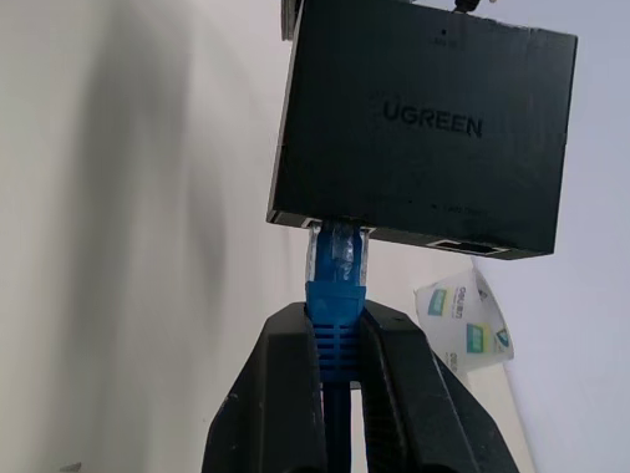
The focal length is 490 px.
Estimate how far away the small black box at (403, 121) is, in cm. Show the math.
Actual size ≈ 5.5 cm
Endpoints: (286, 103), (564, 147)
Size in the image = √((564 − 286)² + (147 − 103)²) = 281 px
Distance = focal length × actual size ÷ size in the image = 490 × 5.5 ÷ 281 = 9.6 cm
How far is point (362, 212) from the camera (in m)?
0.092
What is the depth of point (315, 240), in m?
0.097
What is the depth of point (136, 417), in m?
0.164
